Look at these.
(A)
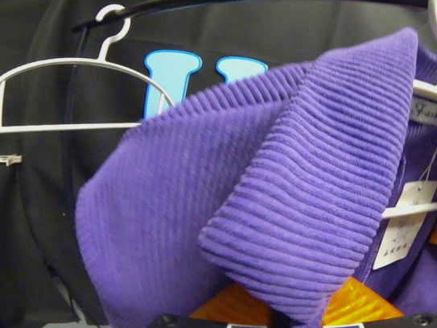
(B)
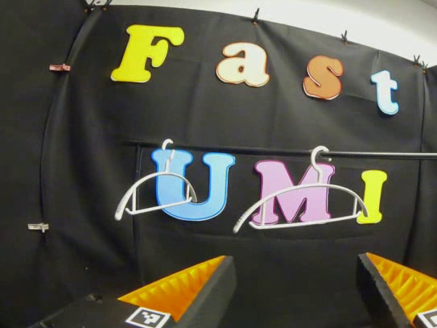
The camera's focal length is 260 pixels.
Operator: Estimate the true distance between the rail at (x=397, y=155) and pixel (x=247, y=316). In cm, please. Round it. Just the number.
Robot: 97
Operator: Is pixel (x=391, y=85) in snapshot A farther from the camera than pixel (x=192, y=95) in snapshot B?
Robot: no
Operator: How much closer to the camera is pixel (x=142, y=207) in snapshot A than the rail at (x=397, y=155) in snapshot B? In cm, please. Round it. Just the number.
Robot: 35
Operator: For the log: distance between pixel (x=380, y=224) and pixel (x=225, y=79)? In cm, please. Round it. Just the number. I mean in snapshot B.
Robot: 104
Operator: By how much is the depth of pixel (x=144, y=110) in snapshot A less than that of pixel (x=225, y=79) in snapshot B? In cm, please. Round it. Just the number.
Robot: 37
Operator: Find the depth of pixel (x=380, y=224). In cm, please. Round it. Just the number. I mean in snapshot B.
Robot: 101
